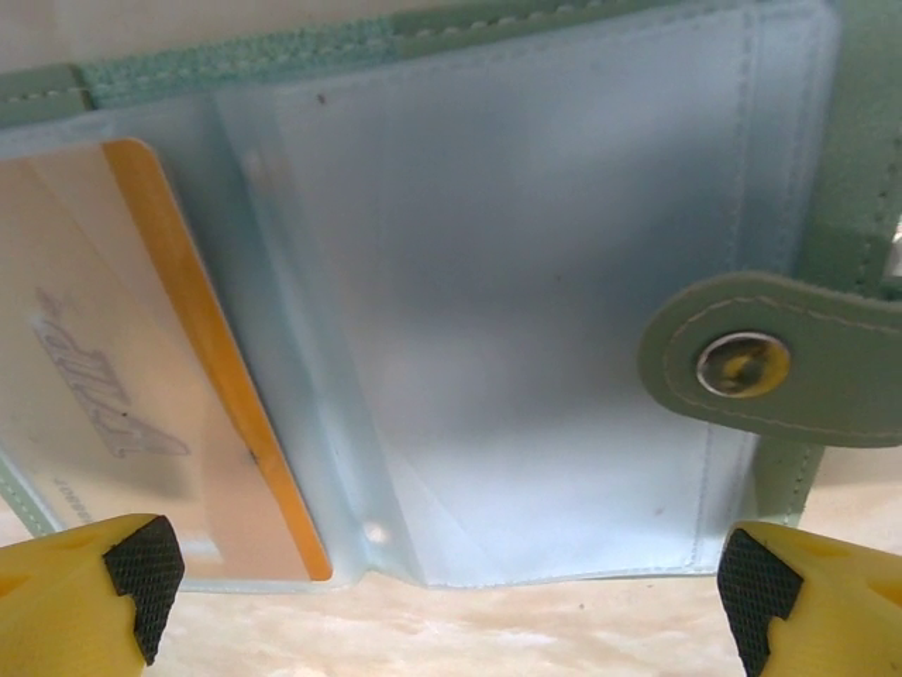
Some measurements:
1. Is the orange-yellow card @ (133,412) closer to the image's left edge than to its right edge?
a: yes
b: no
a
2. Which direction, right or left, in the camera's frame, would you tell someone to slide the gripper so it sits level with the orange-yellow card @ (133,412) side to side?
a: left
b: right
a
